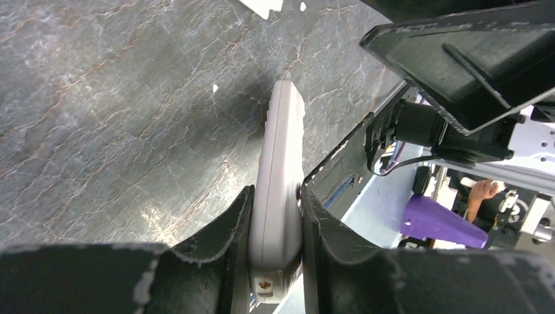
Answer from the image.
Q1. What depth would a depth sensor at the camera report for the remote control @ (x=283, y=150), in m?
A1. 0.134 m

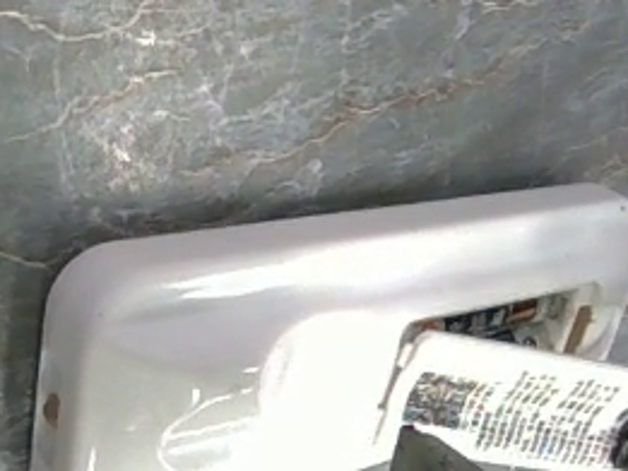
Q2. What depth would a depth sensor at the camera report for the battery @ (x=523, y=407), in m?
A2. 0.180 m

